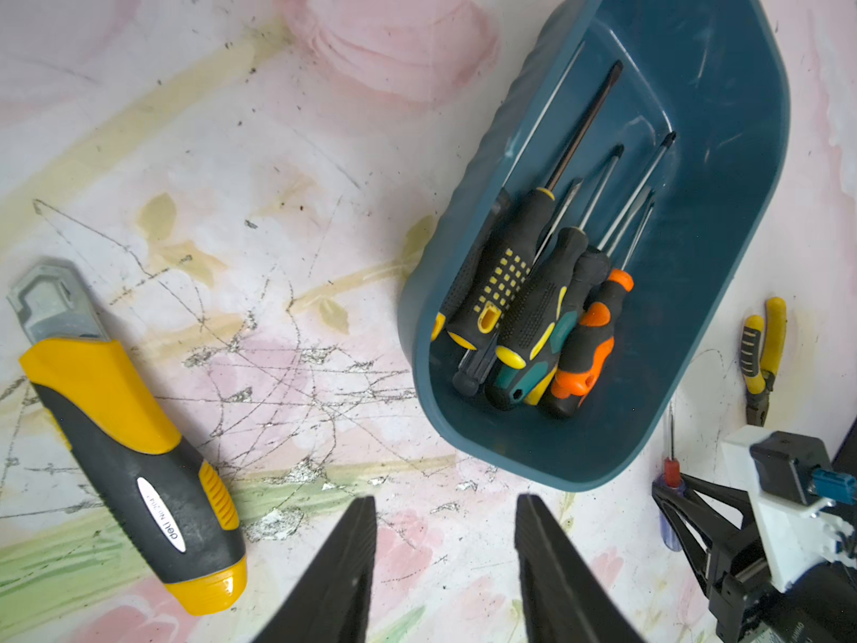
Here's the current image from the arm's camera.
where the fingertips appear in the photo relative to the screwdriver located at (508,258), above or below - Below
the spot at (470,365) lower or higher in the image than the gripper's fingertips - Higher
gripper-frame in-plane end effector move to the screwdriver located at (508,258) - Right: 3.3cm; up: 2.6cm
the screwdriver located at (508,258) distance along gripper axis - 12.2cm
